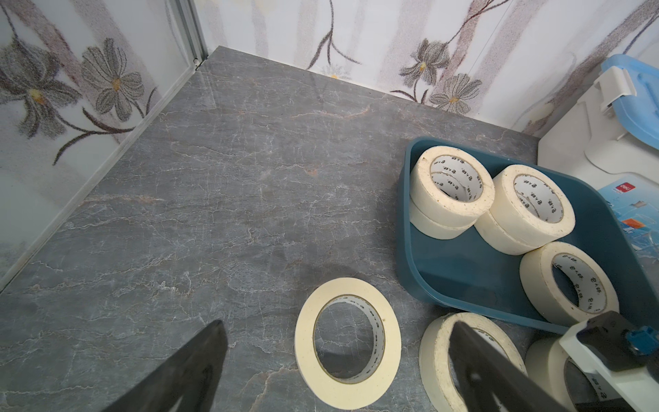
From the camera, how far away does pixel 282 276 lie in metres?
0.298

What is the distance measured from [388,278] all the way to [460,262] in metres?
0.121

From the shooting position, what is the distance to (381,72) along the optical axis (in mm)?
519

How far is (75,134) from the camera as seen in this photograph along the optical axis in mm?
326

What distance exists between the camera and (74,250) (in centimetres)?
27.2

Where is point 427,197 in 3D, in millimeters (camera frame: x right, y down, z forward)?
(126, -8, 317)

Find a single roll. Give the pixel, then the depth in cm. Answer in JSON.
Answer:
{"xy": [535, 281], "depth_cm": 33.3}

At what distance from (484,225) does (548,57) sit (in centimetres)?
36.6

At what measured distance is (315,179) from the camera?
385 millimetres

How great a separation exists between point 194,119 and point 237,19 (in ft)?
0.780

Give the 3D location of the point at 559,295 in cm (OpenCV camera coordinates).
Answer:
(30.4, 11.6, 31.1)

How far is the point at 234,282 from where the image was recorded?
0.285 m

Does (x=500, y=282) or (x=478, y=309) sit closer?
(x=478, y=309)

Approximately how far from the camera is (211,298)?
272 mm

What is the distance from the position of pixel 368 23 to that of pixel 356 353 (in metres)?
0.532

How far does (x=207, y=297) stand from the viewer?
0.893 feet

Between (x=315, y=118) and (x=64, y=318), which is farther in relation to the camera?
(x=315, y=118)

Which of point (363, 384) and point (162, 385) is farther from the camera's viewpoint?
point (363, 384)
